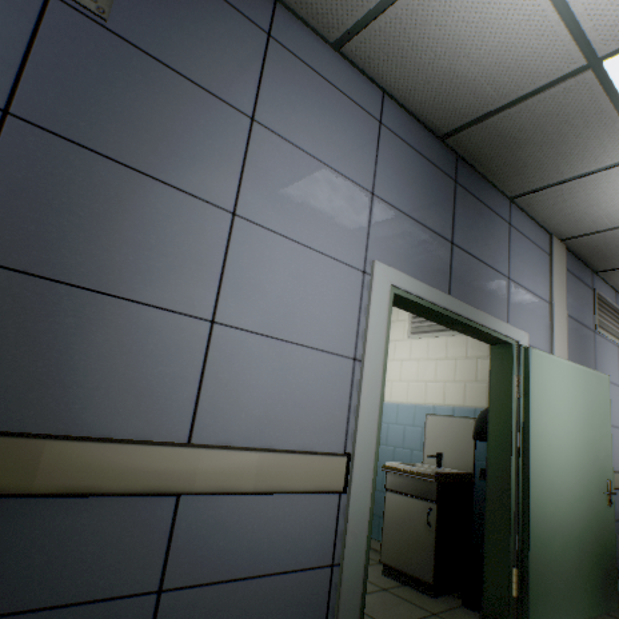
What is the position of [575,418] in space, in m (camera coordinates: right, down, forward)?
(2.30, 0.94, 3.53)

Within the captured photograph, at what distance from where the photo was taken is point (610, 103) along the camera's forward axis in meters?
2.41

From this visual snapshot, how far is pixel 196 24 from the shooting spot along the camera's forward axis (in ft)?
6.20

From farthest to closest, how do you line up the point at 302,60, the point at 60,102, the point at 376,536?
the point at 376,536 → the point at 302,60 → the point at 60,102

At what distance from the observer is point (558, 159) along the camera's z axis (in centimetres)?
295

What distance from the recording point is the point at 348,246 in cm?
231

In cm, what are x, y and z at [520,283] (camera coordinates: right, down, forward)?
(182, -22, 354)

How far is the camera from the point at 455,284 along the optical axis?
2.91m

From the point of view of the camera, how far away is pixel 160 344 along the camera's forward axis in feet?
5.37

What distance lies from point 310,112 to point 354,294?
0.98m

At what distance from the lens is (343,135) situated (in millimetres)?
2381

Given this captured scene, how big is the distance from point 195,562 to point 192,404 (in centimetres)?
58

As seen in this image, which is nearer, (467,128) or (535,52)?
(535,52)

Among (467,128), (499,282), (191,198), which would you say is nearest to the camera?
(191,198)

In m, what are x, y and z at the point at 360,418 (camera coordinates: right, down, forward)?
(0.27, 0.56, 2.17)

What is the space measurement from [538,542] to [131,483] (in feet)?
9.67

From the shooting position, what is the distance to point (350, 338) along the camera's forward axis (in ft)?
7.33

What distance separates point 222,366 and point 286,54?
1603 millimetres

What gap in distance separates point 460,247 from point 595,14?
145cm

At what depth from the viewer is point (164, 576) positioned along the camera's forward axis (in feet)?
5.08

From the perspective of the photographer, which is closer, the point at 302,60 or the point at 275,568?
the point at 275,568

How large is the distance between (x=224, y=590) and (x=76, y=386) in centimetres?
97

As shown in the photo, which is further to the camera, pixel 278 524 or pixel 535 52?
pixel 535 52
